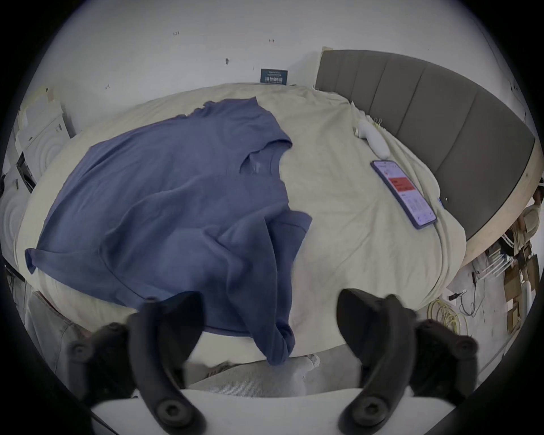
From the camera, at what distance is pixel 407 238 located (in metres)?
0.183

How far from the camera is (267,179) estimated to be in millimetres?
215

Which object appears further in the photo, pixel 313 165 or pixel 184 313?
pixel 313 165

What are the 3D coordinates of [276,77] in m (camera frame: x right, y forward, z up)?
(0.031, 0.799, 0.933)

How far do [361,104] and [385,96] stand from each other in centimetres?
13.2

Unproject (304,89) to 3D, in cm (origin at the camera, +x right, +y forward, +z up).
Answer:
(16.8, 65.7, 67.5)

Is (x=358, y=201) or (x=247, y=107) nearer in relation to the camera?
(x=358, y=201)

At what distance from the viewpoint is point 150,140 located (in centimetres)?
27.4

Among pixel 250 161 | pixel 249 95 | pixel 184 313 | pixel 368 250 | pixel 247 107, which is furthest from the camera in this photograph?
pixel 249 95

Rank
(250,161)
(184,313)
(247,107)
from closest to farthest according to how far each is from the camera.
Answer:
(184,313), (250,161), (247,107)

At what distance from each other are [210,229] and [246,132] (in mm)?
220

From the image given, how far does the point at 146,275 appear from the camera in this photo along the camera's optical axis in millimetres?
129

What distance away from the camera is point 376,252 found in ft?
0.557

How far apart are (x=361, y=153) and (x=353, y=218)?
19.2cm

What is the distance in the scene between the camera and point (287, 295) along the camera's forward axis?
13.3 centimetres

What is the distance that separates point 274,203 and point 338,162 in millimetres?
160

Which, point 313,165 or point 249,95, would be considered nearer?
point 313,165

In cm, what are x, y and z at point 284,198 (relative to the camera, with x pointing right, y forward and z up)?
(1.6, 19.7, 2.4)

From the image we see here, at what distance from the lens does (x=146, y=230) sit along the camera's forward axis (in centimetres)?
14.9

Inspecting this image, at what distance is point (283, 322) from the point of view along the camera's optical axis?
4.51 inches

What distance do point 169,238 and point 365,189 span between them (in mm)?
284

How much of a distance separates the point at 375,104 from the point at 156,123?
2.213 ft

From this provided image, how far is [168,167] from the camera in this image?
22.7 cm
